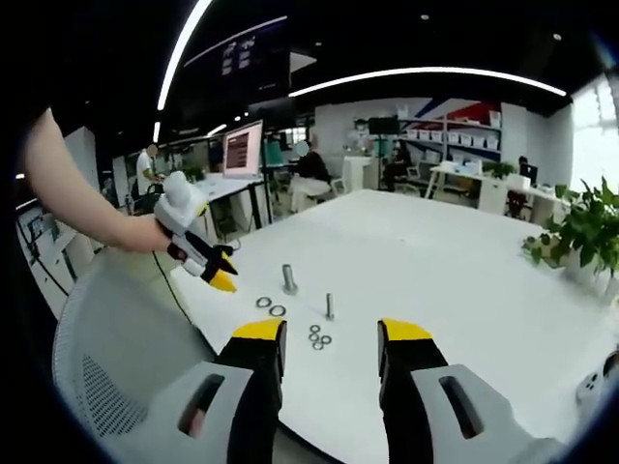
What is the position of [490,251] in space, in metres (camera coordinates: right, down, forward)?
(0.540, 0.069, 0.499)

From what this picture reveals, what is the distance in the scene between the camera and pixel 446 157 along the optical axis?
13.404 ft

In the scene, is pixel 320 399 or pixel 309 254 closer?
pixel 320 399

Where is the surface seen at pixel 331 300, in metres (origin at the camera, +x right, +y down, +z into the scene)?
(0.012, 0.119, 0.336)

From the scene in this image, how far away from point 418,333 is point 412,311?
313 millimetres

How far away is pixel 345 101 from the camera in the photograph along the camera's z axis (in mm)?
5198

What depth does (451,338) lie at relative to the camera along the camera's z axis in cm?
26.6

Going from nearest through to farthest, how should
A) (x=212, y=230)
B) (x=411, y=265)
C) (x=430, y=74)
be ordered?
(x=411, y=265), (x=212, y=230), (x=430, y=74)

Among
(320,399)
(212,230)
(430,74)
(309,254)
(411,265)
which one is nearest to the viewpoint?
(320,399)

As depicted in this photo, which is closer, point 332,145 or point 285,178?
point 285,178

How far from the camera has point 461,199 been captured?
126.87 inches

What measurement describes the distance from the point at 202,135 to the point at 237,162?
5.060m

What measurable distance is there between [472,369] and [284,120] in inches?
82.05

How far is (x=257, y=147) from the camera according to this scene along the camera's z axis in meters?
0.729

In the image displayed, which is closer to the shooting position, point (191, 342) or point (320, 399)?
point (320, 399)

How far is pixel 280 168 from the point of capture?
2.058 meters

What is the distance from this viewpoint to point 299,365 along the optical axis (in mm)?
260

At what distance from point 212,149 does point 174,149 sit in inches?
43.41

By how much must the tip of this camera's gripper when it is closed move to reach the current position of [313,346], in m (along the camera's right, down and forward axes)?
(-0.028, 0.134, 0.167)

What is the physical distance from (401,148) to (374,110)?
155.8 centimetres

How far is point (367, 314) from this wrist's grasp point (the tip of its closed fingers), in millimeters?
257

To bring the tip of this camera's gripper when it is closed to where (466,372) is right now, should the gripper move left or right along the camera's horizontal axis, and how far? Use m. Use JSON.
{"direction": "right", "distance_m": 0.036}

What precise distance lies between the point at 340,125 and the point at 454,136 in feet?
10.706

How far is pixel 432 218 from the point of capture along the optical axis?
2.543 feet

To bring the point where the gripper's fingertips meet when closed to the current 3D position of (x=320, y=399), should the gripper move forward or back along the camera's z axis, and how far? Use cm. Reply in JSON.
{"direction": "forward", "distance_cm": 7.7}

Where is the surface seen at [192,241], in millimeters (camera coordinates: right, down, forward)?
(-207, 17, 275)

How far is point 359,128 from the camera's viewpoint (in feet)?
17.185
